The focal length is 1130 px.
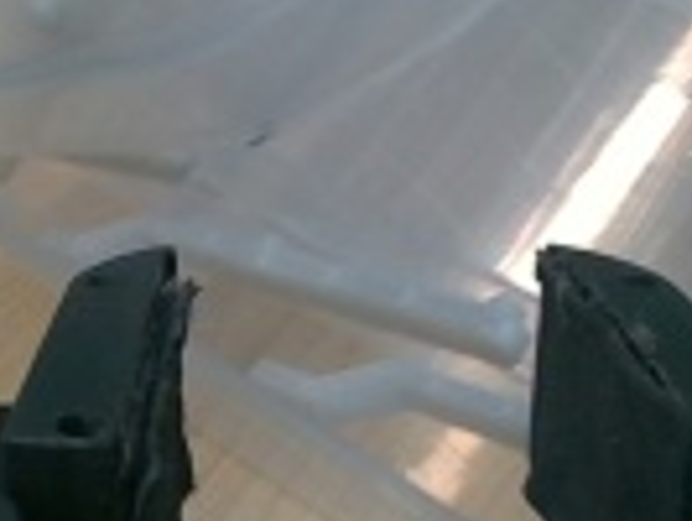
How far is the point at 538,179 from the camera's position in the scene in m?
0.332

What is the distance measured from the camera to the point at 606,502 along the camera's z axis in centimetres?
8.9

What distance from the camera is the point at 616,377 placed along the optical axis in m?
0.088

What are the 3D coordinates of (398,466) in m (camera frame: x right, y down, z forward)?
(0.013, 0.055, 0.301)

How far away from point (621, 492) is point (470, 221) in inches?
9.60

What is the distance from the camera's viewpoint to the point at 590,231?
0.324m

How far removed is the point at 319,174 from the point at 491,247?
0.056m

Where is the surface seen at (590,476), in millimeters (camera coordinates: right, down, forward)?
(19, 17, 93)

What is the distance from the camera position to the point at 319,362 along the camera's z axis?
12.42 inches

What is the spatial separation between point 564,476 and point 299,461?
0.210 meters

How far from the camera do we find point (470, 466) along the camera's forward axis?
0.300 m

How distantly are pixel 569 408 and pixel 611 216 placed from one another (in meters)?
0.236

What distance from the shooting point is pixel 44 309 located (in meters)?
0.333

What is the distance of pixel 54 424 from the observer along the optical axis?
0.074m

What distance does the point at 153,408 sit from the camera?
0.084 meters

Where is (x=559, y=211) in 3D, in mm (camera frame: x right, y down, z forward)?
(60, -14, 327)
